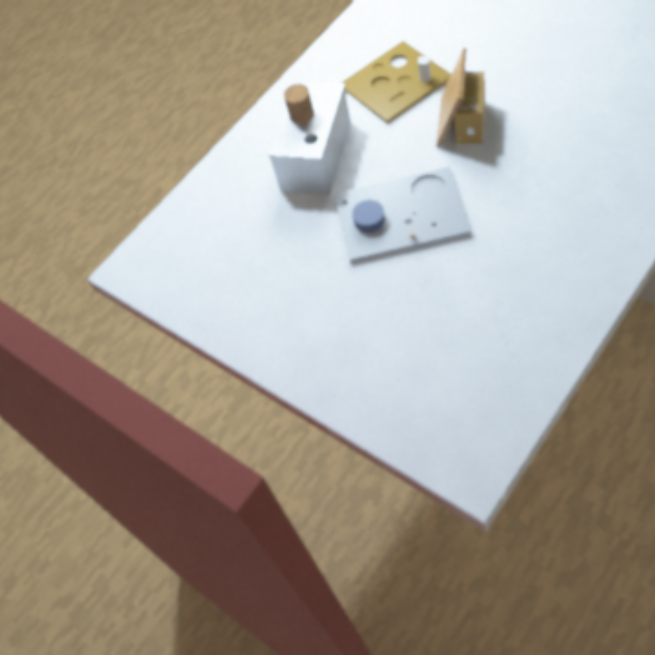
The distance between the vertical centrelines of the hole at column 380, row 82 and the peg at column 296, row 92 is 16.2 cm.
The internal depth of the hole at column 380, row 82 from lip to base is 0.6 cm.
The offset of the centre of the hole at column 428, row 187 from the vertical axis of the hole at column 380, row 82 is 23.1 cm.
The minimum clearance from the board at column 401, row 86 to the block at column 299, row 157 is 3.4 cm.
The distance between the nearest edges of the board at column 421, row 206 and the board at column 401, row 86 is 11.7 cm.
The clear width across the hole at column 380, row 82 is 3.0 cm.
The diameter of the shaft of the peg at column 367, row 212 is 4.4 cm.
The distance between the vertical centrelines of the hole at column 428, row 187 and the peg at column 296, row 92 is 19.6 cm.
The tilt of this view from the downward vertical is 33 deg.
